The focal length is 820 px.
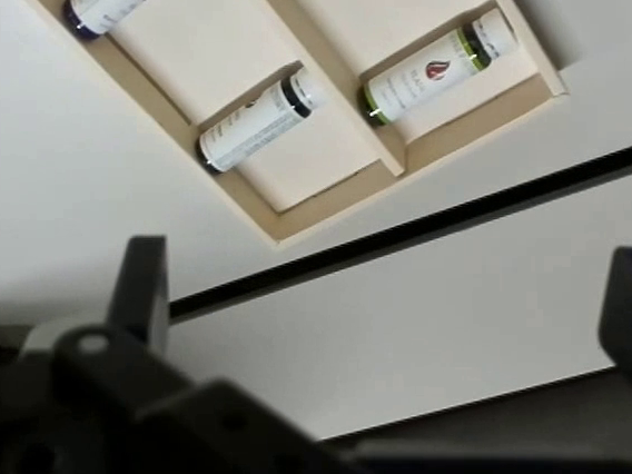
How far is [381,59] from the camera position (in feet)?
1.375

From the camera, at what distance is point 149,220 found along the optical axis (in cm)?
49.1

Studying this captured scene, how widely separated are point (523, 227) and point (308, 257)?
0.428 ft

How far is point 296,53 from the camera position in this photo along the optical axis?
394mm

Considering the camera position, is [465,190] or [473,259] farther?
[473,259]

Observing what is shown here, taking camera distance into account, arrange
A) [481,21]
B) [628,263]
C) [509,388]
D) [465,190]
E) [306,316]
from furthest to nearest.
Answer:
[509,388], [306,316], [465,190], [481,21], [628,263]

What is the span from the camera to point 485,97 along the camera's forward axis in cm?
42.8

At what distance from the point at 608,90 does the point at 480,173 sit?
0.259 ft

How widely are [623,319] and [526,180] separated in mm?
324

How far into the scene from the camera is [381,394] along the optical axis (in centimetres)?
59.9

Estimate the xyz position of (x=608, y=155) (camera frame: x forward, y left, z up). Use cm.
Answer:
(46.8, -16.1, 4.6)

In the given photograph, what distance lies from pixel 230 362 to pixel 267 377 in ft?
0.098

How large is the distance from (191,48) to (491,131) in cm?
15.8

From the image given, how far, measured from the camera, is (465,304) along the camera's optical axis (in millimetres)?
538

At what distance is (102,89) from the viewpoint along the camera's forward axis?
429 mm

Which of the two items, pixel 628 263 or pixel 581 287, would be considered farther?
pixel 581 287

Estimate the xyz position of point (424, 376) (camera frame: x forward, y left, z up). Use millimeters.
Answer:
(586, -74, -96)

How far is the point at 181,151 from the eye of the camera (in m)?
0.431

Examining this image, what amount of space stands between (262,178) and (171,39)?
0.322ft

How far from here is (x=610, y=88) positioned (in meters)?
0.435

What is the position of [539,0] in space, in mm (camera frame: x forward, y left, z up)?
(402, -108, 115)

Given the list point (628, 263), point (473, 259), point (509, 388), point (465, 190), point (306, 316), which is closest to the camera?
point (628, 263)
